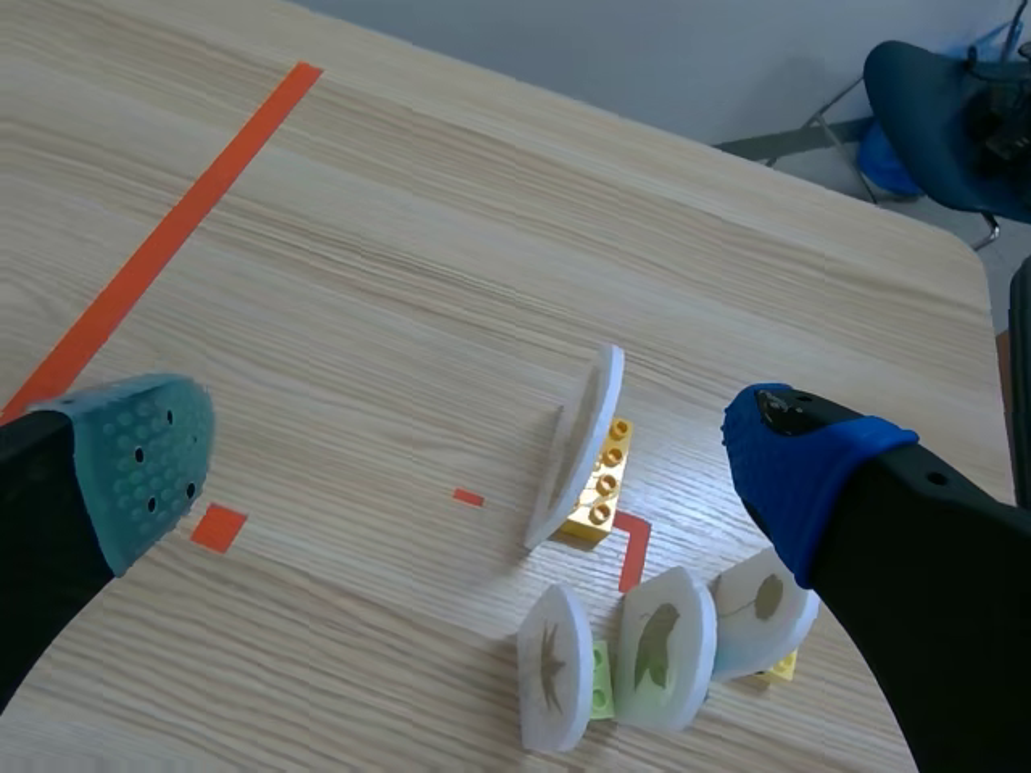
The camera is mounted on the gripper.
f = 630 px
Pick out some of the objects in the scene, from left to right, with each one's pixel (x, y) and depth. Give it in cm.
white rounded panel: [554, 641], 24.3 cm
white rounded panel: [583, 422], 28.1 cm
yellow toy brick: [592, 517], 31.7 cm
green toy brick: [603, 707], 28.5 cm
white rounded panel: [669, 627], 25.9 cm
white rounded panel: [762, 614], 27.6 cm
yellow toy brick: [782, 672], 30.3 cm
blue chair: [919, 97], 113.1 cm

